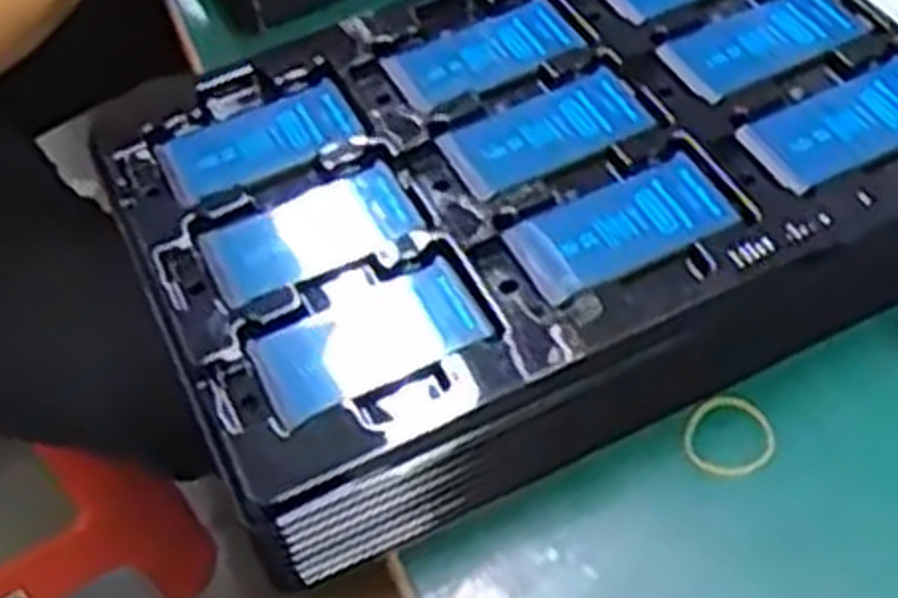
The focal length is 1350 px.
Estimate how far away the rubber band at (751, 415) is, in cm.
51.6
